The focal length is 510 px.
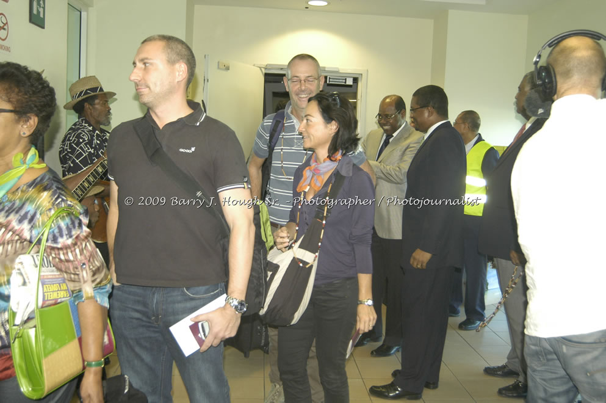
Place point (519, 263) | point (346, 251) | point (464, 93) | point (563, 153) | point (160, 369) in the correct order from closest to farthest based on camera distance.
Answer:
point (563, 153), point (160, 369), point (346, 251), point (519, 263), point (464, 93)

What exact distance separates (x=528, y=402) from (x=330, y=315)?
834 mm

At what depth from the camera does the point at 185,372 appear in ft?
5.69

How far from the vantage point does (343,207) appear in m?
2.23

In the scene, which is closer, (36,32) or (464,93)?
(36,32)

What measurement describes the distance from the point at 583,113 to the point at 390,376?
8.17 feet

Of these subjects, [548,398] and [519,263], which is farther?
[519,263]

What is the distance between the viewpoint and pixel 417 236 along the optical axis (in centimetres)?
304

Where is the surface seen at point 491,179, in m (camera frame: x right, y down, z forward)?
(1.06, -0.12, 2.88)

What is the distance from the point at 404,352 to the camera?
307 cm

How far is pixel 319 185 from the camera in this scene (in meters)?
2.29

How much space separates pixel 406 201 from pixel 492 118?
141 inches

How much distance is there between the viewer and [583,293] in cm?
147

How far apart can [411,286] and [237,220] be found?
1.69 metres

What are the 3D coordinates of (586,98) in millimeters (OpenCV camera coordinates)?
(844, -308, 1530)

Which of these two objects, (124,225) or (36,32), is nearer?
(124,225)

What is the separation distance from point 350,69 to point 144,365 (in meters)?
5.37

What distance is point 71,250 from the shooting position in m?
1.41

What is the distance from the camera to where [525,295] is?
287 cm

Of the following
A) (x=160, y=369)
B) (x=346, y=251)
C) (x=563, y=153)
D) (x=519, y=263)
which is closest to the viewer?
(x=563, y=153)

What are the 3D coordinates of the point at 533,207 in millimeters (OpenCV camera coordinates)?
(698, 19, 1558)

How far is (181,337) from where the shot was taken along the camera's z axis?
5.50 ft

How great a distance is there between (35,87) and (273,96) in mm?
5454
